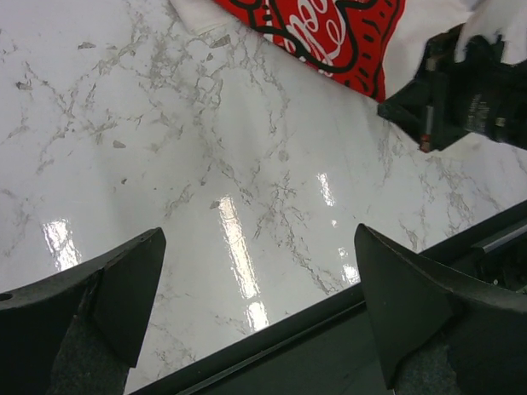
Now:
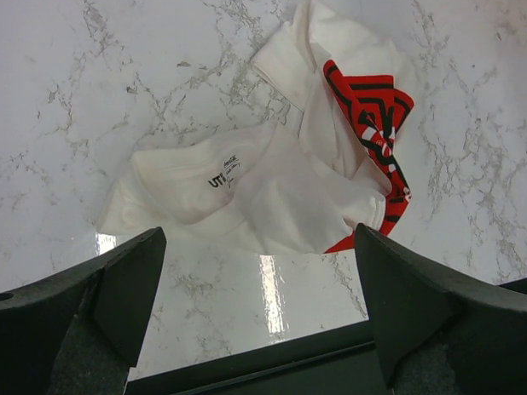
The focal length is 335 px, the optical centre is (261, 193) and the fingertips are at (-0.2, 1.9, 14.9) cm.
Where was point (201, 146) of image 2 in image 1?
[126, 143]
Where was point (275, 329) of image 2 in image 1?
[239, 324]
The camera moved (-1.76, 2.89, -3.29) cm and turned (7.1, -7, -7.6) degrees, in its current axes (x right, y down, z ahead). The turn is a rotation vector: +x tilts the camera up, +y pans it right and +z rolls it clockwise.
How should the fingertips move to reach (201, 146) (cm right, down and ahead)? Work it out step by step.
In image 1: (126, 143)
Lens distortion: small
With the camera's turn undone = (126, 143) rotated by (-7.1, 7, 7.6) degrees = (178, 172)
Parallax in y = 172 - 146 = 26 px
Pixels from centre = 172 - 193 = -21 px
Depth = (focal length * move down - pixels from centre * move ahead) / parallax = (335 * 2.89 - (-21) * (-3.29)) / 26 = (968.15 - 69.09) / 26 = 899.06 / 26 = 34.6 cm
Right of the camera = (x - centre x) * depth / focal length = (201 - 261) * 34.6 / 335 = -6.2 cm
Down from the camera = (y - centre y) * depth / focal length = (146 - 193) * 34.6 / 335 = -4.9 cm
Offset = (right, down, depth) - fingertips = (-6.2, -4.9, 34.6) - (-0.2, 1.9, 14.9) = (-6.0, -6.8, 19.7) cm
Would closing now pinch that exact spot? no
